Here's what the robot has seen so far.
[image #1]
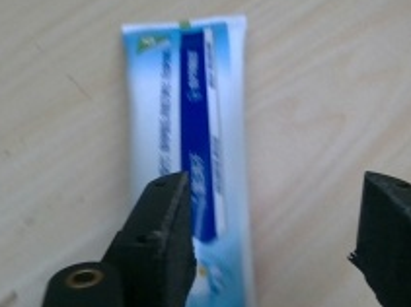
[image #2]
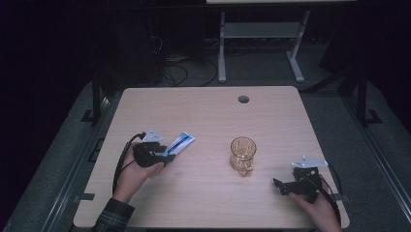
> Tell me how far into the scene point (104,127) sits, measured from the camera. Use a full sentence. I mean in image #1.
Looking through the camera, point (104,127) is about 19.0 centimetres away.
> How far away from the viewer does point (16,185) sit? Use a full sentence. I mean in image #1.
Relative to the camera, point (16,185) sits at a depth of 17.9 centimetres.
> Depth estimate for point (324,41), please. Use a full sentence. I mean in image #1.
The range from the camera to point (324,41) is 20.7 centimetres.
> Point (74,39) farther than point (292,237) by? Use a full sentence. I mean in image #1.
From the viewpoint, point (74,39) is farther than point (292,237) by approximately 5.3 centimetres.
